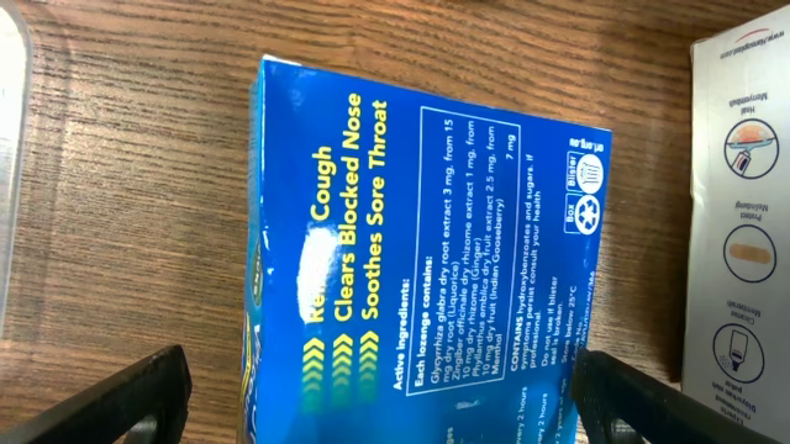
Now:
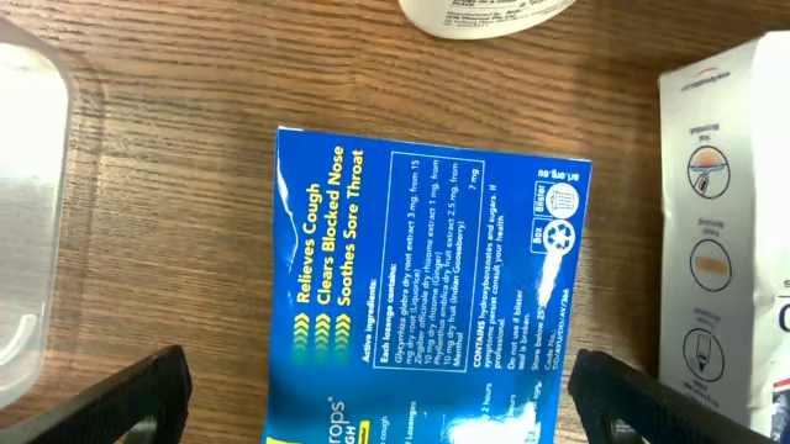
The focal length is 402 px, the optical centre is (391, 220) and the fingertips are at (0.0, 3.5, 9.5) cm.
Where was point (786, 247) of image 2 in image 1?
out of view
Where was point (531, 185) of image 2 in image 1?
[563, 156]
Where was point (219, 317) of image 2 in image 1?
[199, 306]
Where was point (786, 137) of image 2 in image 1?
out of view
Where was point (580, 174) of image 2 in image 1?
[605, 145]
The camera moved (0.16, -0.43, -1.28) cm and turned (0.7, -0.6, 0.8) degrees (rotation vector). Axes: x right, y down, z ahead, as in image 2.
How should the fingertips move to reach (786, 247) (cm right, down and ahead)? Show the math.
Match in image 1: out of view, so can't triangulate
Depth by eye ≈ 9.6 cm
Right of the camera = (x − centre x) × depth ÷ focal length = (786 − 391) × 9.6 ÷ 402 = 9.4 cm
Down from the camera = (y − centre y) × depth ÷ focal length = (247 − 220) × 9.6 ÷ 402 = 0.6 cm
From the fingertips = (right, down, depth) − fingertips = (9.4, 0.6, 9.6) − (0.0, 3.5, 9.5) = (9.4, -2.9, 0.1) cm
Would closing now pinch that exact spot? no
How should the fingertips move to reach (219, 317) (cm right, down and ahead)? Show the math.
Match in image 1: (199, 306)
Lens distortion: small
With the camera's turn undone = (199, 306) rotated by (-0.7, 0.6, -0.8) degrees = (205, 313)
Parallax in x = 205 − 219 = -14 px
Pixels from centre = 205 − 391 = -186 px
Depth = (focal length × move right − pixels from centre × move ahead) ÷ parallax = (402 × 0.16 − (-186) × (-1.28)) ÷ (-14) = (64.32 − 238.08) ÷ (-14) = -173.76 ÷ (-14) = 12.4 cm
Right of the camera = (x − centre x) × depth ÷ focal length = (219 − 391) × 12.4 ÷ 402 = -5.3 cm
Down from the camera = (y − centre y) × depth ÷ focal length = (317 − 220) × 12.4 ÷ 402 = 3.0 cm
From the fingertips = (right, down, depth) − fingertips = (-5.3, 3.0, 12.4) − (0.0, 3.5, 9.5) = (-5.3, -0.5, 2.9) cm
Would closing now pinch that exact spot? no
